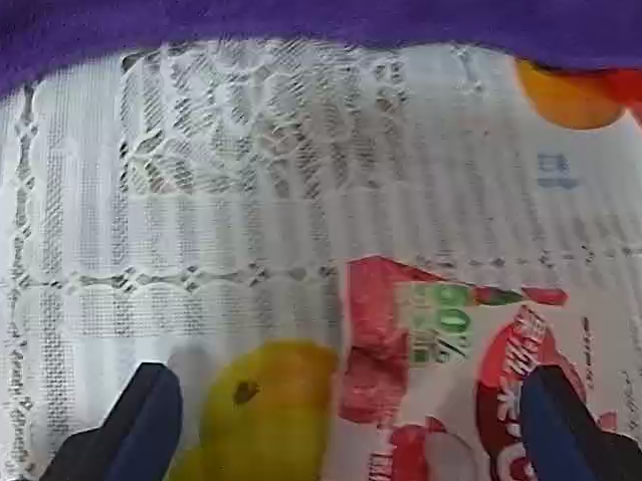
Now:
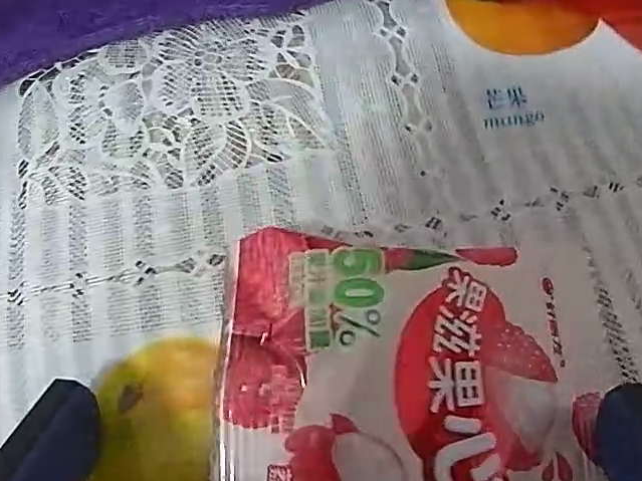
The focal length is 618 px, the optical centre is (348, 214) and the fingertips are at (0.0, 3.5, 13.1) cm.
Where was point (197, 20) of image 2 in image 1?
[305, 37]
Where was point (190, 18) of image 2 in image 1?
[299, 33]
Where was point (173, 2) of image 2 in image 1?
[289, 15]
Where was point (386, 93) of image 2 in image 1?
[463, 142]
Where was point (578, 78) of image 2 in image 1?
[605, 154]
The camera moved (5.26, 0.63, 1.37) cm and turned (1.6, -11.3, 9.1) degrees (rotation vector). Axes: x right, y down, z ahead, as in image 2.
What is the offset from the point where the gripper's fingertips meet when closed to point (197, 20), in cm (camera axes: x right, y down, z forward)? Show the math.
Match in image 1: (305, 37)
Lens distortion: significant, but it mostly cancels in the depth
With the camera's turn undone = (305, 37) rotated by (-1.6, 11.3, -9.1) degrees = (401, 55)
Shift in x = 401 - 197 = 204 px
Pixels from centre = 401 - 348 = 53 px
Depth = (focal length * move right - pixels from centre * move ahead) / shift = (618 * 5.26 - 53 * 1.37) / 204 = (3250.68 - 72.61) / 204 = 3178.07 / 204 = 15.6 cm
Right of the camera ≈ -4.0 cm
Down from the camera ≈ -5.2 cm
From the fingertips = (right, down, depth) - fingertips = (-4.0, -5.2, 15.6) - (0.0, 3.5, 13.1) = (-4.0, -8.7, 2.5) cm
If I closed now, would that point be between the fingertips? no
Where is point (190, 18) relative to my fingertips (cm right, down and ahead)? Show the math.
Match in image 1: (299, 33)
Lens distortion: significant, but it mostly cancels in the depth
With the camera's turn undone = (299, 33) rotated by (-1.6, 11.3, -9.1) degrees = (394, 52)
Shift in x = 394 - 190 = 204 px
Pixels from centre = 394 - 348 = 46 px
Depth = (focal length * move right - pixels from centre * move ahead) / shift = (618 * 5.26 - 46 * 1.37) / 204 = (3250.68 - 63.02) / 204 = 3187.66 / 204 = 15.6 cm
Right of the camera ≈ -4.3 cm
Down from the camera ≈ -5.3 cm
From the fingertips = (right, down, depth) - fingertips = (-4.3, -5.3, 15.6) - (0.0, 3.5, 13.1) = (-4.3, -8.8, 2.5) cm
If I closed now, would that point be between the fingertips? no
